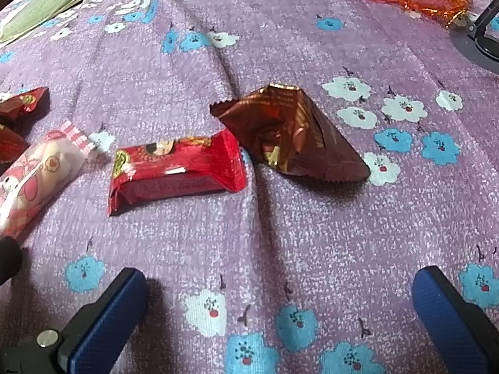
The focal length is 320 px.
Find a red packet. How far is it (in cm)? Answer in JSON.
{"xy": [199, 165], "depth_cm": 12.6}
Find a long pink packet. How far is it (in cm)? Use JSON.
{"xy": [50, 165], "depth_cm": 13.0}
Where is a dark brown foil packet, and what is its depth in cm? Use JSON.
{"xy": [279, 125], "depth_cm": 13.1}
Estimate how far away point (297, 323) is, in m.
0.10
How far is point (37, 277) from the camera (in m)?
0.11
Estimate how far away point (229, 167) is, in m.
0.13
